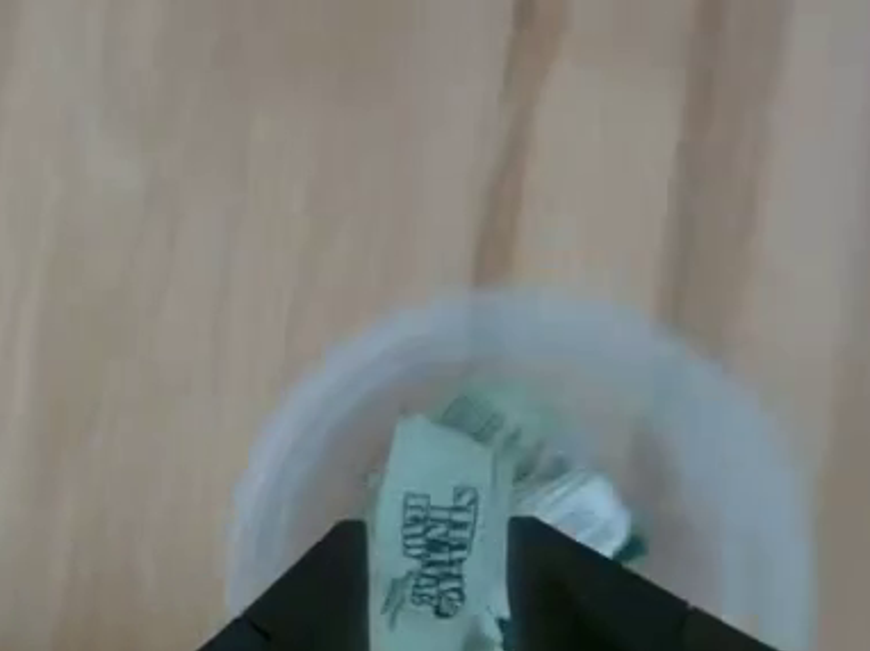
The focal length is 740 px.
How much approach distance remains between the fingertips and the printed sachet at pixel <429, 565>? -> 4.2 centimetres
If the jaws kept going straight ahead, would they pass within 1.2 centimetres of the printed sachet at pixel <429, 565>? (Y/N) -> N
